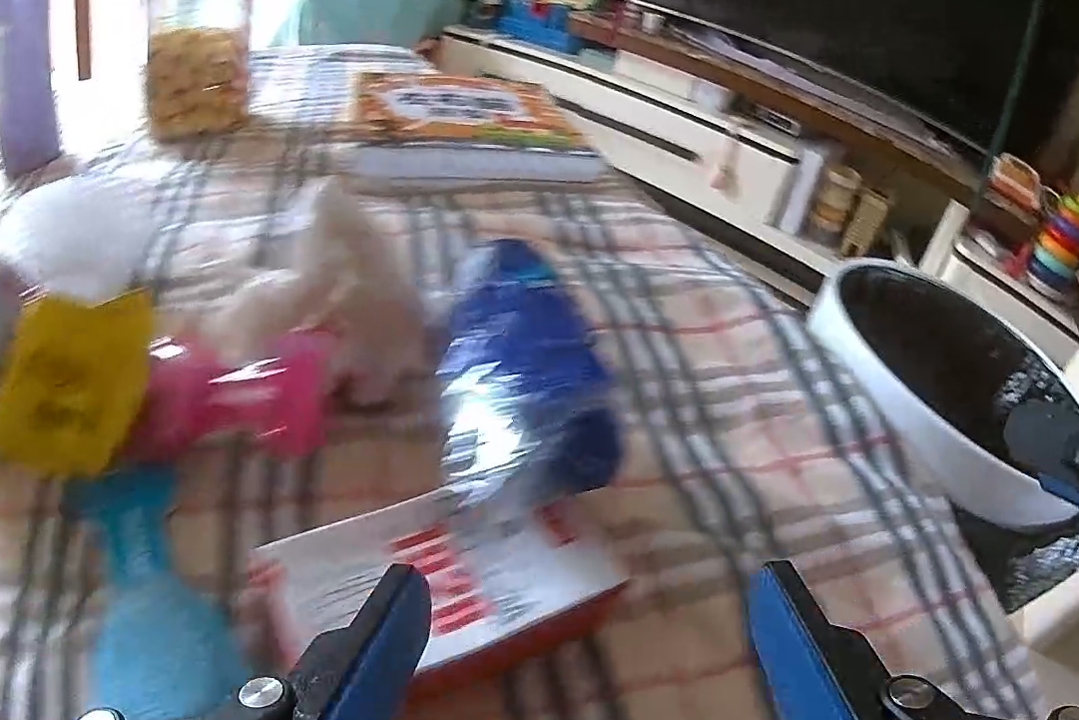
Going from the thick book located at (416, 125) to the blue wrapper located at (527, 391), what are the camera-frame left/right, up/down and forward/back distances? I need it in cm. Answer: right by 9, then down by 18, then back by 21
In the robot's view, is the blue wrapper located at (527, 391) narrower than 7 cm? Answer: Yes
